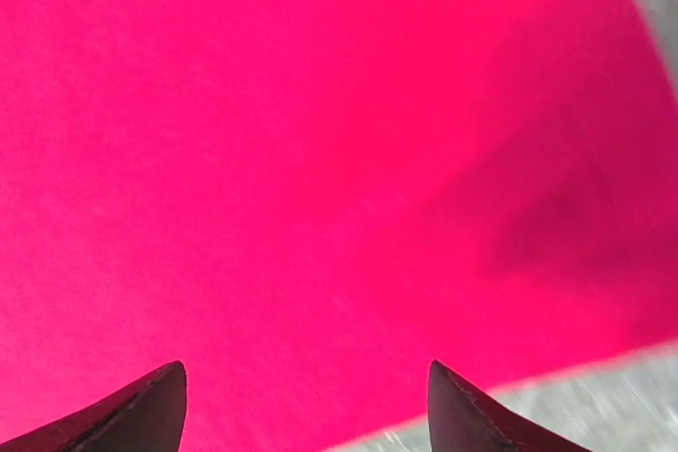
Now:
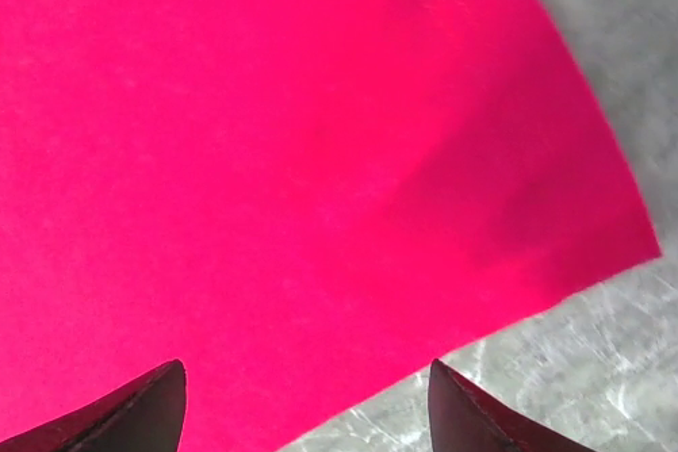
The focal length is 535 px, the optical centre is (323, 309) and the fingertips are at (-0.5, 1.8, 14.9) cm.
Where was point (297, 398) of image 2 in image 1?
[330, 413]
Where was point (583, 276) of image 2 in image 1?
[650, 329]
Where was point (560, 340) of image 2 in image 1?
[614, 391]
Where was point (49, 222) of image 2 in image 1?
[94, 209]
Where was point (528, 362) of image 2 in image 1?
[577, 408]
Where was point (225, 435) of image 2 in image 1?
[251, 439]
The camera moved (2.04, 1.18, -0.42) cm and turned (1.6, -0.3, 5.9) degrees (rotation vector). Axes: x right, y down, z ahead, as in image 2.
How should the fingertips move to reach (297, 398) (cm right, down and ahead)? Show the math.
In image 1: (330, 413)
Lens distortion: small
Corrected for the turn = (330, 413) rotated by (-1.6, 0.3, -5.9) degrees = (344, 427)
Shift in x = 344 − 297 = 47 px
Pixels from centre = 344 − 323 = 21 px
Depth = (focal length × move right − pixels from centre × move ahead) / shift = (535 × 2.04 − 21 × (-0.42)) / 47 = (1091.4 − (-8.82)) / 47 = 1100.22 / 47 = 23.4 cm
Right of the camera = (x − centre x) × depth / focal length = (297 − 323) × 23.4 / 535 = -1.1 cm
Down from the camera = (y − centre y) × depth / focal length = (398 − 309) × 23.4 / 535 = 3.9 cm
From the fingertips = (right, down, depth) − fingertips = (-1.1, 3.9, 23.4) − (-0.5, 1.8, 14.9) = (-0.6, 2.1, 8.5) cm
If I closed now, would that point be between the fingertips? no
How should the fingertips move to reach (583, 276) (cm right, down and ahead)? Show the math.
In image 1: (650, 329)
Lens distortion: small
Corrected for the turn = (650, 329) rotated by (-1.6, 0.3, -5.9) degrees = (655, 310)
Shift in x = 655 − 583 = 72 px
Pixels from centre = 655 − 323 = 332 px
Depth = (focal length × move right − pixels from centre × move ahead) / shift = (535 × 2.04 − 332 × (-0.42)) / 72 = (1091.4 − (-139.44)) / 72 = 1230.84 / 72 = 17.1 cm
Right of the camera = (x − centre x) × depth / focal length = (583 − 323) × 17.1 / 535 = 8.3 cm
Down from the camera = (y − centre y) × depth / focal length = (276 − 309) × 17.1 / 535 = -1.1 cm
From the fingertips = (right, down, depth) − fingertips = (8.3, -1.1, 17.1) − (-0.5, 1.8, 14.9) = (8.8, -2.9, 2.2) cm
If I closed now, would that point be between the fingertips? no
